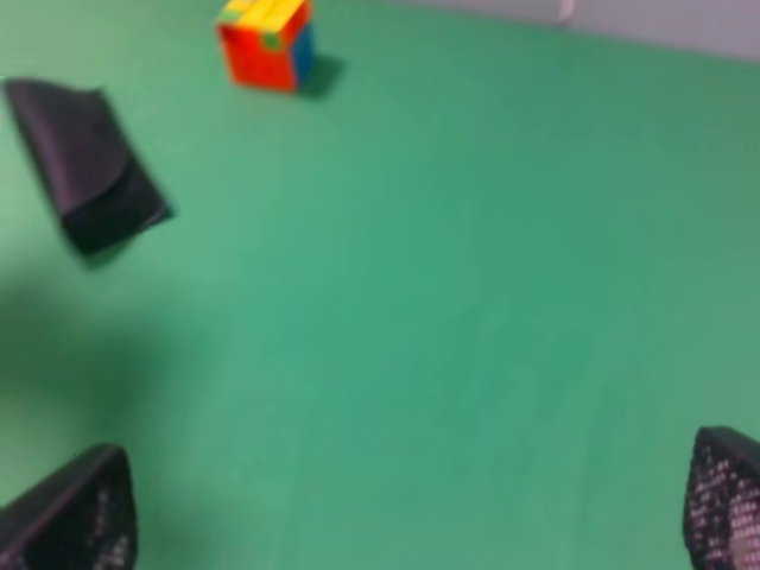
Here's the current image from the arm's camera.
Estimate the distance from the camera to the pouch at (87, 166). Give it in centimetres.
50.1 cm
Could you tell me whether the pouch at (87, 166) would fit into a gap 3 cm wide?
No
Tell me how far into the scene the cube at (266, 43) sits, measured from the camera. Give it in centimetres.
57.0 cm
